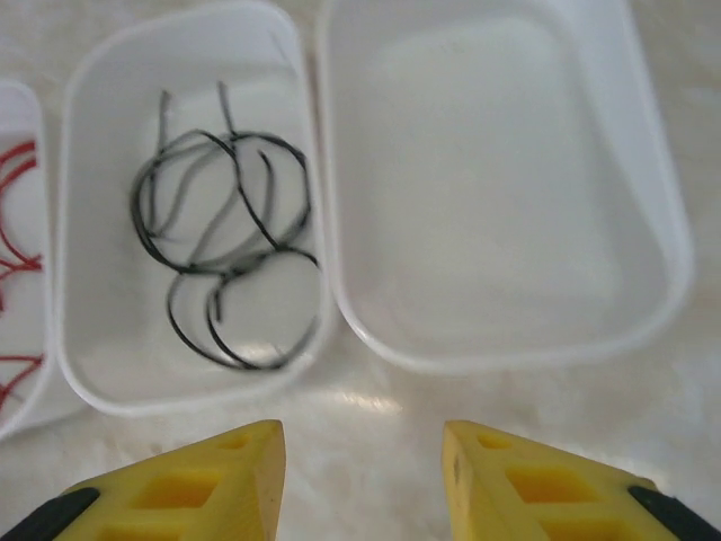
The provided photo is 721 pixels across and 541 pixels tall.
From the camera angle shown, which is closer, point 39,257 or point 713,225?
point 713,225

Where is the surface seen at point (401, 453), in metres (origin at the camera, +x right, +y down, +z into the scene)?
(0.024, 0.104, 0.259)

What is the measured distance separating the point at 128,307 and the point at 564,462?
0.955 feet

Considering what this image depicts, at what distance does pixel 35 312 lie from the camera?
1.078 ft

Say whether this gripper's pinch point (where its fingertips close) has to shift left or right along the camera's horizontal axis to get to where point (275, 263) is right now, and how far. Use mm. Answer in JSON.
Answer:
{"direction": "left", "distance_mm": 58}

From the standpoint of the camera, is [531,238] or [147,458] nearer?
[531,238]

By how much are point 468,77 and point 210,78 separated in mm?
187

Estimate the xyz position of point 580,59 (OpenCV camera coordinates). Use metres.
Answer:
(0.136, -0.134, 0.272)

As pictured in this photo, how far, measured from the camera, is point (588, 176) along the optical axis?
265mm

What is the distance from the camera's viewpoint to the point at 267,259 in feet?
0.980

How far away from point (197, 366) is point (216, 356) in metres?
0.015

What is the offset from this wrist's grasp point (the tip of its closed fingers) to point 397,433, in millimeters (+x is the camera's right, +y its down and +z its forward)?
(21, 58, 169)

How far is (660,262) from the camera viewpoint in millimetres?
204

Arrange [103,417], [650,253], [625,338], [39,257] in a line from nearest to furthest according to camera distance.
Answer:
1. [625,338]
2. [650,253]
3. [103,417]
4. [39,257]

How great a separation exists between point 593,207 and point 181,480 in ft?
0.864

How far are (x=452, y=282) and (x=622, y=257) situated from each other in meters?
0.094

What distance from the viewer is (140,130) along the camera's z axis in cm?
32.9

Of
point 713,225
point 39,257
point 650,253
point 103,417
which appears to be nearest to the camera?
point 650,253

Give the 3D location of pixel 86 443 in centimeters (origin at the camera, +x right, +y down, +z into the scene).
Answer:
(-18.8, 11.5, 30.1)

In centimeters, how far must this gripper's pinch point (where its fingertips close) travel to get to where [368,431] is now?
18.2

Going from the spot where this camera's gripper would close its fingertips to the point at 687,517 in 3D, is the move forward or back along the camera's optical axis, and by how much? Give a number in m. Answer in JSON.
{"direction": "back", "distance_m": 0.036}

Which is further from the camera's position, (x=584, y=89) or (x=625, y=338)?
(x=584, y=89)

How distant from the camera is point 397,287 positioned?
27.8cm

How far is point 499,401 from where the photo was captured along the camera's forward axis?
25.4 cm

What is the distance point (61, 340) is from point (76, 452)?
0.105 m

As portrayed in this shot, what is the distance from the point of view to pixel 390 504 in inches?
9.99

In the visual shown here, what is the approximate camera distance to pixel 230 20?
0.937ft
